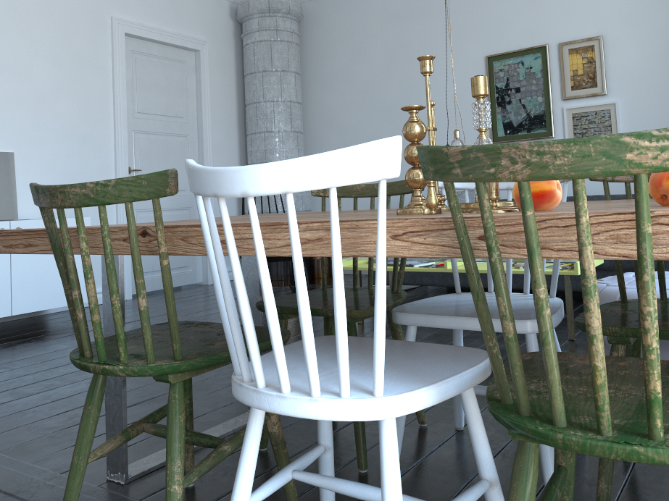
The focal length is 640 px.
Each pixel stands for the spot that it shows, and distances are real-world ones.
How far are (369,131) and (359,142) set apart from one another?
0.16 m

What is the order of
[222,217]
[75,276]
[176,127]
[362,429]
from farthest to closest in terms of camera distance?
[176,127] → [362,429] → [75,276] → [222,217]

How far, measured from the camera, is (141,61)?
18.7ft

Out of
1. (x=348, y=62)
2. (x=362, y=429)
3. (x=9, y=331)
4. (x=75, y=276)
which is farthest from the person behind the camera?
(x=348, y=62)

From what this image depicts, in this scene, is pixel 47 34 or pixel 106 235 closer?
pixel 106 235

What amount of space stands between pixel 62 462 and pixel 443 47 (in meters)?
5.02

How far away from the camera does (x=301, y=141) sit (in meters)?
6.62

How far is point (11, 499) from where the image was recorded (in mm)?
1787

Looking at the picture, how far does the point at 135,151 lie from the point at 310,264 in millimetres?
2087

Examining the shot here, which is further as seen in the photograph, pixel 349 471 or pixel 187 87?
pixel 187 87

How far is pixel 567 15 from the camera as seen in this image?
5.27 meters

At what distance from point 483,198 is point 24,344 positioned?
12.0 feet

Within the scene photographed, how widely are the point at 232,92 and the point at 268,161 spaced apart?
907 millimetres

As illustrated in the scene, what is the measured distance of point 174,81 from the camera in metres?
6.05

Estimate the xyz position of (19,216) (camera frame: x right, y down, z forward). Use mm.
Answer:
(-2363, -258, 4769)

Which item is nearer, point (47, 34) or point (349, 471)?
point (349, 471)

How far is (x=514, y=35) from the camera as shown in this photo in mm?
5530

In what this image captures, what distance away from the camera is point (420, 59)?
1630 mm

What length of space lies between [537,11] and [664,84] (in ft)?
4.01

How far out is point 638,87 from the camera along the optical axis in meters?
5.04

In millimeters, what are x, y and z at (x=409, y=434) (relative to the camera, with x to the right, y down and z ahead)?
(240, 579, 2137)

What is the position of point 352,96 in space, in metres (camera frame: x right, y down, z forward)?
(0.19, -1.60, 6.52)

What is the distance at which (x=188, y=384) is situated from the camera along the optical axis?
5.70 feet
